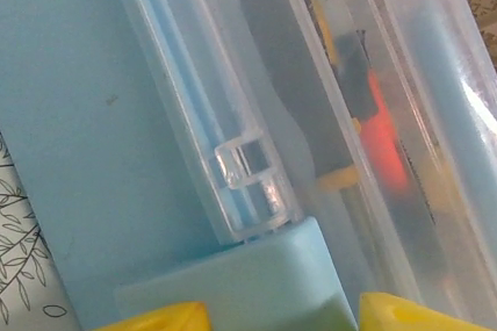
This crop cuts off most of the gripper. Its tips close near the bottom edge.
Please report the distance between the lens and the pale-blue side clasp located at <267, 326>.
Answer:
Estimated at 8.7 cm.
